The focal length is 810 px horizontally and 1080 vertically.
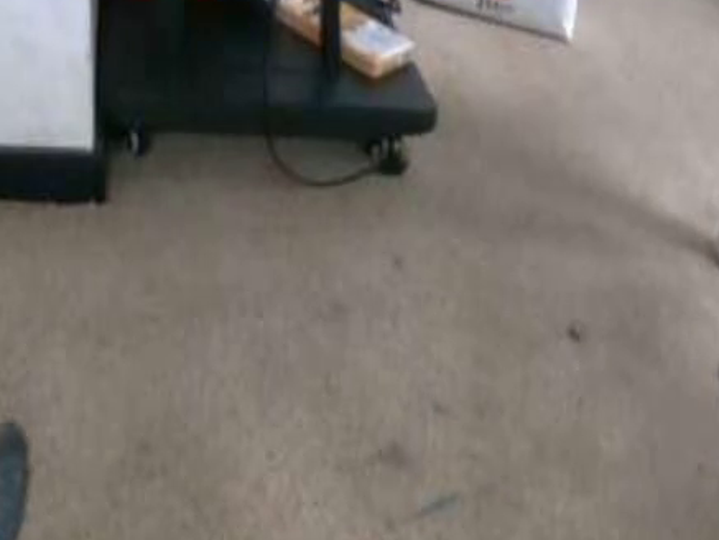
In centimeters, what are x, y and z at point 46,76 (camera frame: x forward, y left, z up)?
(81.0, 32.2, 14.9)

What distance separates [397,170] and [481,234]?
133 mm

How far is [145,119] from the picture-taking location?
920mm

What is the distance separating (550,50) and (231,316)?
2.826 feet

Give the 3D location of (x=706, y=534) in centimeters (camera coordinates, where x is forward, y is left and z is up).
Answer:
(72.3, -31.0, -17.8)

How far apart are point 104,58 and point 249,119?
0.597 ft

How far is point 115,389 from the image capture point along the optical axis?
0.70 meters

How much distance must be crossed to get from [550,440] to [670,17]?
115.3 cm

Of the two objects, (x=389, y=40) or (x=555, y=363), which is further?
(x=389, y=40)

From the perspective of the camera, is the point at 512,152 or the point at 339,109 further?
the point at 512,152

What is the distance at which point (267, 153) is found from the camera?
1019 millimetres

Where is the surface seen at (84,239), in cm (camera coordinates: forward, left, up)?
(82.8, 29.0, 2.3)

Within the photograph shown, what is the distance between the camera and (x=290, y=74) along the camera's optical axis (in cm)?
100.5

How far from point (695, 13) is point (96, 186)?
1360 mm

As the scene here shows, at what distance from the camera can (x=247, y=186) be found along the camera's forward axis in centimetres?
95.7

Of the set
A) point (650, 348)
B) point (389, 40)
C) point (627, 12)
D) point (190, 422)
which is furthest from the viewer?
point (627, 12)

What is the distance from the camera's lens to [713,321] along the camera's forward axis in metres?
0.96

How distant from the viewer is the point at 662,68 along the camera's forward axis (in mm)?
1499

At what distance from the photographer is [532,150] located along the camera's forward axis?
1.17 metres

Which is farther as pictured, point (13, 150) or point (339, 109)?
point (339, 109)

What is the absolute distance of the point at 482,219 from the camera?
3.321ft

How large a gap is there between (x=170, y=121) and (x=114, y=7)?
7.82 inches

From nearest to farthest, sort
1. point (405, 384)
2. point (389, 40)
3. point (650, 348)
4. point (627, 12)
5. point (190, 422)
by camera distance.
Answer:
point (190, 422), point (405, 384), point (650, 348), point (389, 40), point (627, 12)
